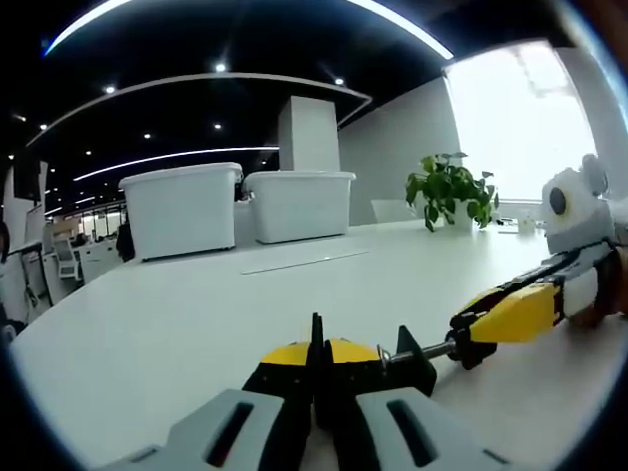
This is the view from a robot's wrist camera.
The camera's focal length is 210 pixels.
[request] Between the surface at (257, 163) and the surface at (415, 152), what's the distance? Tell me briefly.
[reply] roughly 407.0 centimetres
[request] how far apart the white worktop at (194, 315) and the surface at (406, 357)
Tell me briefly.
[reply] Looks like 22.6 centimetres.
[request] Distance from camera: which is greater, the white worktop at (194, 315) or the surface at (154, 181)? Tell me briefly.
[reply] The surface at (154, 181).
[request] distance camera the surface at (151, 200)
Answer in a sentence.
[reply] I'd estimate 50.4 centimetres.
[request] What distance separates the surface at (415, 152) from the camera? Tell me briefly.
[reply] 266.7 centimetres or so.
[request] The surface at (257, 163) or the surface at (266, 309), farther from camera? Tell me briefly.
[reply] Looks like the surface at (257, 163).
